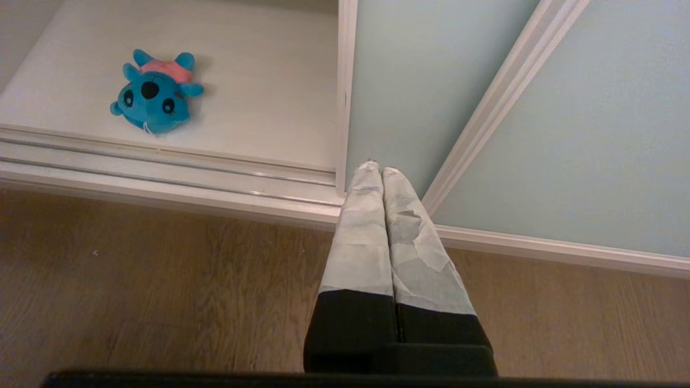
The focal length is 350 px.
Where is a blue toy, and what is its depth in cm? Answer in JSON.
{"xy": [152, 103], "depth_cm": 62.5}
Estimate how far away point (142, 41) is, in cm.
76.7
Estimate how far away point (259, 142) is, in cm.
68.6
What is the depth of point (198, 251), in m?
0.68
